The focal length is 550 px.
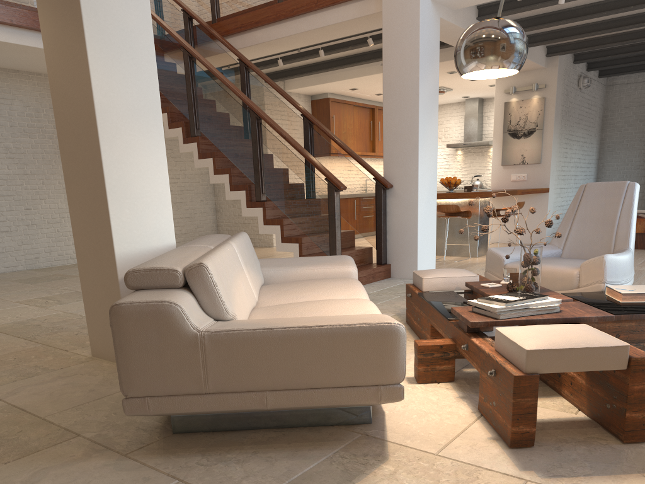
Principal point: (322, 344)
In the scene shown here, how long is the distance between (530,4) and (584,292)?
452 centimetres

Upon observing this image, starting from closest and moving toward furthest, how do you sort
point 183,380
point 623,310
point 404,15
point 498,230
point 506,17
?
point 183,380 < point 623,310 < point 404,15 < point 506,17 < point 498,230

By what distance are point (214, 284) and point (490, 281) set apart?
6.95ft

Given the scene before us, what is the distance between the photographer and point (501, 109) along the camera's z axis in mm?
9232

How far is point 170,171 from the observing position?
10265mm

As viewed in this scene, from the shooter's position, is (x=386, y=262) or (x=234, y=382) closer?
(x=234, y=382)

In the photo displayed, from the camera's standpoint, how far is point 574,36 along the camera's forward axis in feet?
24.6

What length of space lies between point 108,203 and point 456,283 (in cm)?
231

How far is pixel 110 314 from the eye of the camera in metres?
2.04

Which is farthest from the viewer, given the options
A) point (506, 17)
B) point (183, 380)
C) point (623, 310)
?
point (506, 17)

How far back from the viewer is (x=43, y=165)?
8.45 m

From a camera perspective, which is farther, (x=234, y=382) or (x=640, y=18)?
(x=640, y=18)

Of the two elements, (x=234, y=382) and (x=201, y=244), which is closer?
(x=234, y=382)

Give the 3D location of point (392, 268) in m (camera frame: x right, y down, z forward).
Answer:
(0.82, -0.89, 6.41)

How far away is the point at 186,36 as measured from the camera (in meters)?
7.42

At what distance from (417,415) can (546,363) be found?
0.66m

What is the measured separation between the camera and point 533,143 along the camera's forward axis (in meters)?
9.03

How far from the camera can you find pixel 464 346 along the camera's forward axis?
8.77 feet

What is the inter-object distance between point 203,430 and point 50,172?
778 centimetres

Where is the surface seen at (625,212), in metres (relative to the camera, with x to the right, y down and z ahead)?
(2.30, -1.01, 4.18)

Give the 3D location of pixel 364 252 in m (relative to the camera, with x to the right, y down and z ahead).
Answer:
(0.49, -1.07, 6.38)

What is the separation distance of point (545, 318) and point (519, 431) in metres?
0.72

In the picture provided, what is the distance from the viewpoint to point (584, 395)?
2458 millimetres
